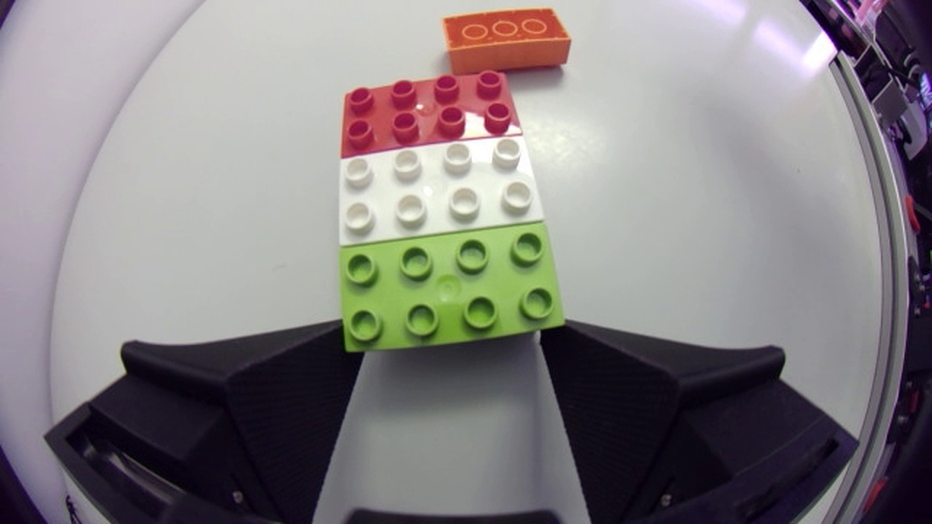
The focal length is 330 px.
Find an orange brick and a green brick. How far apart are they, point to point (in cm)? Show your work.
Orange brick: pixel (516, 38), depth ≈ 14.8 cm
Green brick: pixel (415, 281), depth ≈ 9.8 cm
Gap across the image ≈ 12.5 cm
Depth gap = 14.8 - 9.8 = 5.0 cm
Distance = √(gap across the image² + depth gap²) = √(12.5² + 5.0²) = 13.5 cm
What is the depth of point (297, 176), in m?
0.157
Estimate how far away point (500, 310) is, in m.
0.094
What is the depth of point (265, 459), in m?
0.049
